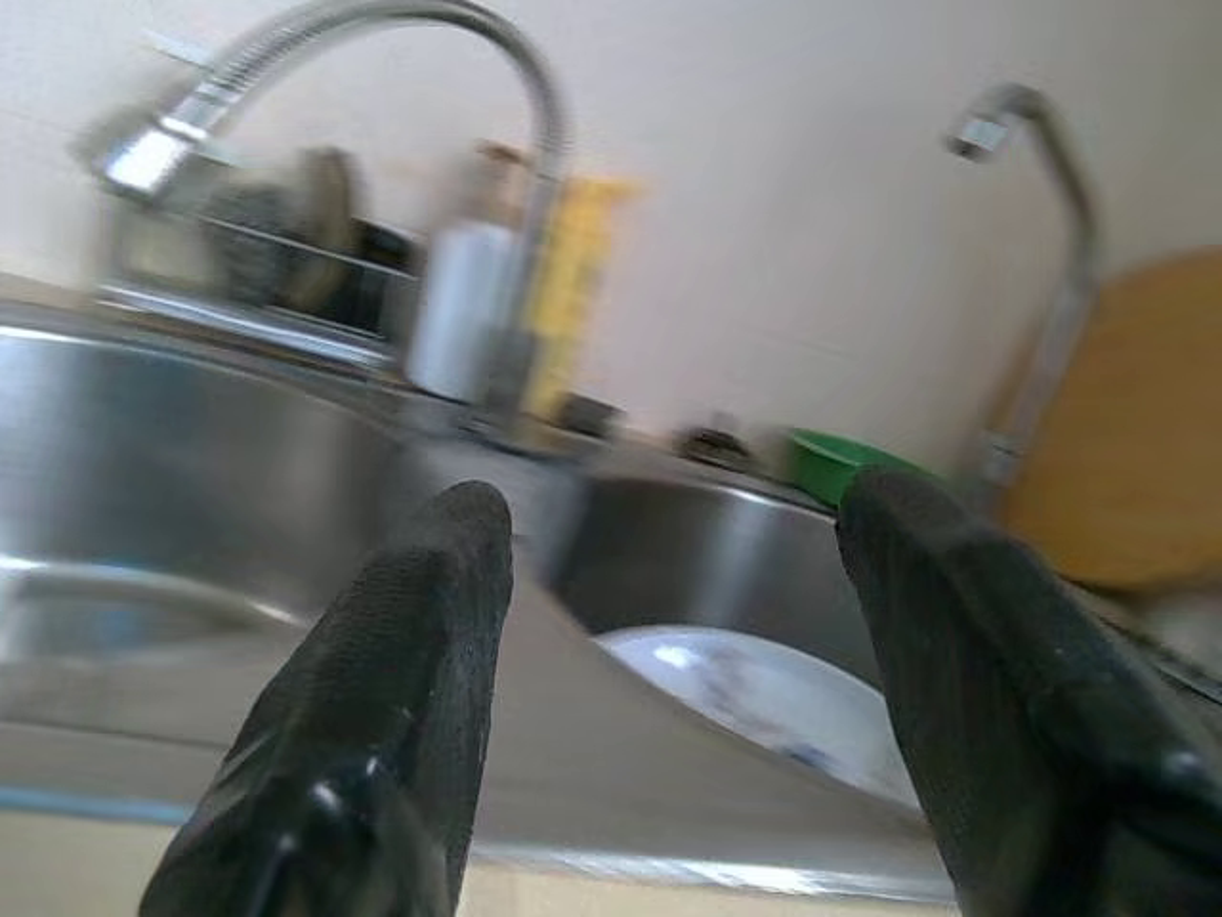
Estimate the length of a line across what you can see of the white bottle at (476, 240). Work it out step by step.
Real size ≈ 19.4 cm
Opposite edges: (443, 397), (497, 147)
Size in the image = √((497 - 443)² + (397 - 147)²) = 256 px
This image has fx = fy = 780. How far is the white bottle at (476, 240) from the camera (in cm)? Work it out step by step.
Depth = focal length · real size / size in the image = 780 · 19.4 / 256 = 59.1 cm
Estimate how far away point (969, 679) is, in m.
0.067
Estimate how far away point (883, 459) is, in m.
0.782
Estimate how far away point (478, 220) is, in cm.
59.6
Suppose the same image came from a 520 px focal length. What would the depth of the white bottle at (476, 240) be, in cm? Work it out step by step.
Depth = focal length · real size / size in the image = 520 · 19.4 / 256 = 39.4 cm
